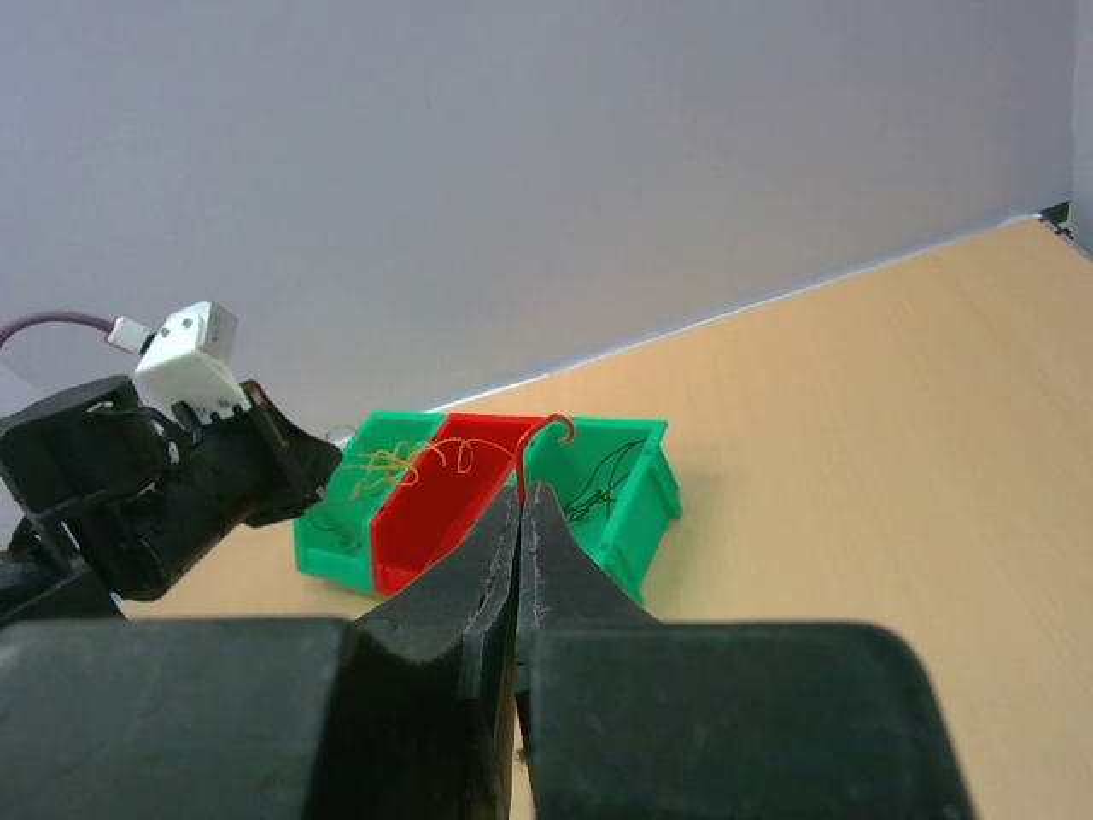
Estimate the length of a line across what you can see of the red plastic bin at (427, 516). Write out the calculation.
Real size ~ 18.6 cm
Opposite edges: (375, 585), (500, 416)
Apparent size = sqrt((500 - 375)**2 + (585 - 416)**2) = 210 px
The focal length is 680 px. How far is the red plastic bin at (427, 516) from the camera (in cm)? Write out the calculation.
Distance from the camera = focal length * real size / apparent size = 680 * 18.6 / 210 = 60.2 cm
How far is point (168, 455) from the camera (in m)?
0.37
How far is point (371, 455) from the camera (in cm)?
72.8
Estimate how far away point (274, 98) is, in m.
0.62
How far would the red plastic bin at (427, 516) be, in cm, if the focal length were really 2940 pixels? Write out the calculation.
Distance from the camera = focal length * real size / apparent size = 2940 * 18.6 / 210 = 260.4 cm
